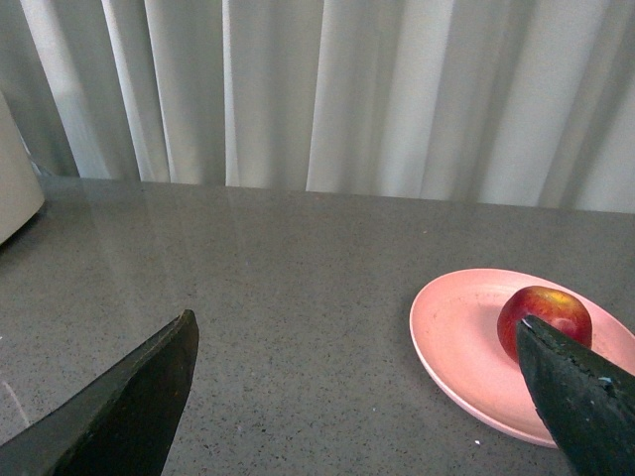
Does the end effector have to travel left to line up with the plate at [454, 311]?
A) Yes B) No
B
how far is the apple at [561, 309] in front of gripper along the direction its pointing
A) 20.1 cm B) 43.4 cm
A
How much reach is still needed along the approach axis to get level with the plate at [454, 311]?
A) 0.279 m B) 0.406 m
A
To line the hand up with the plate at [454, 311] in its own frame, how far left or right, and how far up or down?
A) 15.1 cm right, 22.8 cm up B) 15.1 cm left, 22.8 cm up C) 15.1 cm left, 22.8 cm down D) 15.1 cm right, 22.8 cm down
D
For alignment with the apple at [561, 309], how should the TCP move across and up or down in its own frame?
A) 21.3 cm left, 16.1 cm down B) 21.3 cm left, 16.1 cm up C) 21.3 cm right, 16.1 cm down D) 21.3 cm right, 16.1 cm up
C
